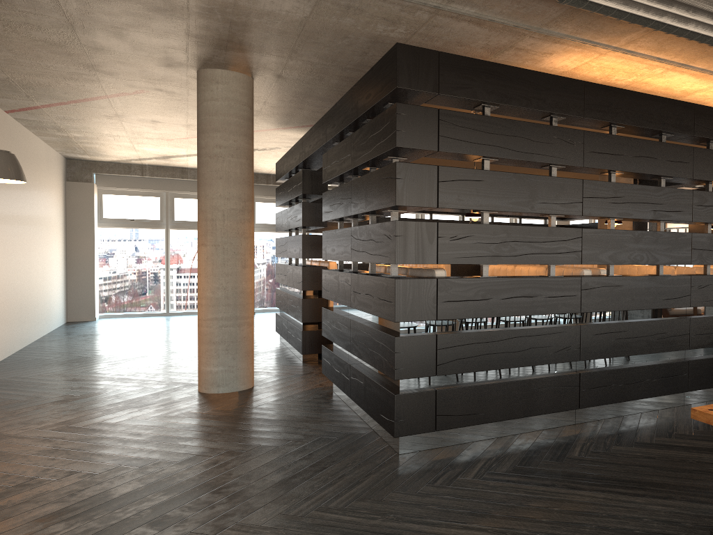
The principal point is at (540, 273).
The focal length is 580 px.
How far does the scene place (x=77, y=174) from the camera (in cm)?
1115

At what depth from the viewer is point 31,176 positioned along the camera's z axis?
8.55m

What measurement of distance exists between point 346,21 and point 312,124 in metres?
3.83

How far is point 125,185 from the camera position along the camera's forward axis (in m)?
11.8

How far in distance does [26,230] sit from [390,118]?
7.67 metres

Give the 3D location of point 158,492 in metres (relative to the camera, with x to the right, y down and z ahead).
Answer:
(-2.16, 1.24, 3.28)

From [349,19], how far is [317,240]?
335 cm

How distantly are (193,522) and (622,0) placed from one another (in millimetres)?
3501

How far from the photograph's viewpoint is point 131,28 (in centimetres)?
453

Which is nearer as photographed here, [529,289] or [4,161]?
[529,289]

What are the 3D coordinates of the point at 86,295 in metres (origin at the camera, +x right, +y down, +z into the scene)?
(-8.77, 0.43, 11.20)

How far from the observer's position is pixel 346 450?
4.01m

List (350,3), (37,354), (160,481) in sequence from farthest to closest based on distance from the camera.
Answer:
(37,354) > (350,3) > (160,481)

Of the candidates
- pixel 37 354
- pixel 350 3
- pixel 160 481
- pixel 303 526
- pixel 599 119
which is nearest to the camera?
pixel 303 526

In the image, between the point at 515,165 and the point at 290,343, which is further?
the point at 290,343

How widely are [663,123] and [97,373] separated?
21.6ft

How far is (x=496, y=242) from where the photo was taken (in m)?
4.21

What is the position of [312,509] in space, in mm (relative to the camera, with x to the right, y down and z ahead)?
(-1204, 1255, 3080)

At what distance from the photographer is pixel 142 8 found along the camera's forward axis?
13.6 feet

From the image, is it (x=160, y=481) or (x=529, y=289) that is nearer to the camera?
(x=160, y=481)

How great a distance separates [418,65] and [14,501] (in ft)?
11.1

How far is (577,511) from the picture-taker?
3091mm

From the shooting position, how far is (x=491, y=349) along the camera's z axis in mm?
4219
